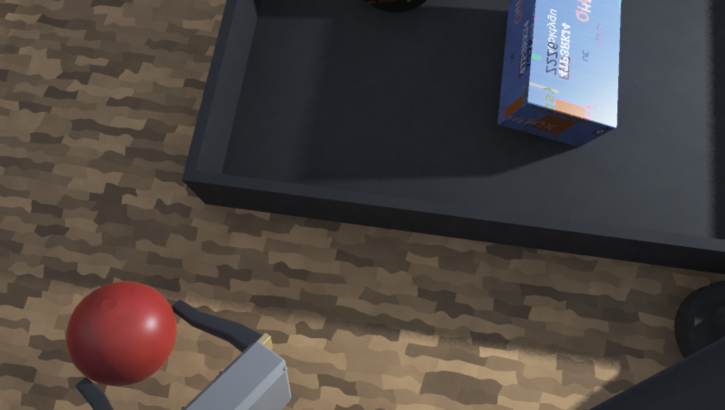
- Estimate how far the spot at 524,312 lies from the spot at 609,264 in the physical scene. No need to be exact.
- 10 cm
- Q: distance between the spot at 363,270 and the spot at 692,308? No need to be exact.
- 30 cm
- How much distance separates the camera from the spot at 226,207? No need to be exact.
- 63 cm
